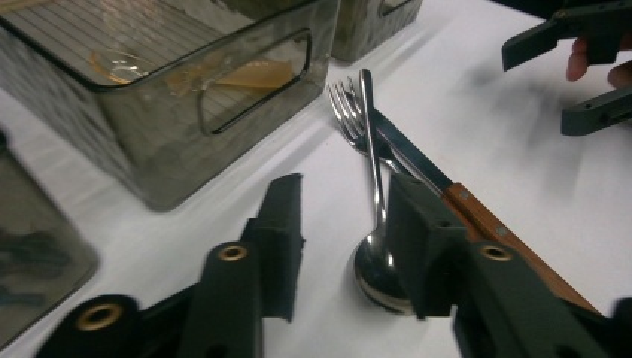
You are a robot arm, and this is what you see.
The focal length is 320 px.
**Roughly how far is the point at column 97, row 114 from the point at column 178, row 324 in the actual scene (millimetres)? Reply in plain English.**
The distance from the point at column 97, row 114 to the point at column 178, row 324 is 92 millimeters.

**Depth check: is the point at column 35, row 81 in front of the point at column 315, row 164 from the camera's point of view? Write 1 for yes and 0 for no.**
1

**Could you figure out which of the point at column 97, row 114 and the point at column 178, row 324 is farther away? Reply in plain English.**
Out of the point at column 97, row 114 and the point at column 178, row 324, the one further from the camera is the point at column 97, row 114.

**Please compute the straight-line distance between the point at column 315, row 164 and the point at column 315, row 245. (Unit: millimetres) Reply in plain English.**
Between the point at column 315, row 164 and the point at column 315, row 245, the distance is 54 millimeters.

**The point at column 196, row 257 and the point at column 608, row 203: which one is nearer to the camera? Reply in plain English.**
Between the point at column 608, row 203 and the point at column 196, row 257, the nearer to the camera turns out to be the point at column 196, row 257.

**How far away from the viewer does the point at column 315, row 245 sit (millimetres)? Reply in plain English.**
From the viewpoint of this photo, the point at column 315, row 245 is 163 millimeters away.

**From the point at column 35, row 81, how far is the point at column 608, row 203 (millimetres)? Reply in plain English.**
The point at column 35, row 81 and the point at column 608, row 203 sit about 328 millimeters from each other.

